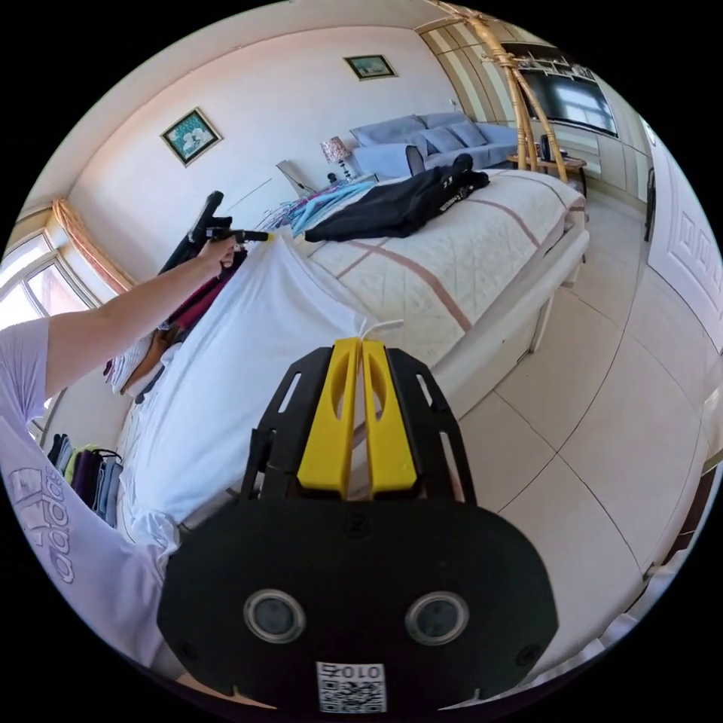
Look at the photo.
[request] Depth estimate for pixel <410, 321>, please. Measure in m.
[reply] It's 0.222 metres away.
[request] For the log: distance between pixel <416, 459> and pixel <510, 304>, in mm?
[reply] That's roughly 292 millimetres.
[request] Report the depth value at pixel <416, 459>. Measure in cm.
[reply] Pixel <416, 459> sits about 6.6 centimetres away.
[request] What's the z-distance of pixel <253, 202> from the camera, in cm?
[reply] 148.9 centimetres, roughly.
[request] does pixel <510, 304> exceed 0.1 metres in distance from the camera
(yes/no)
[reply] Yes
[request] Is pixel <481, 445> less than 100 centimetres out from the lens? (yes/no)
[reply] Yes
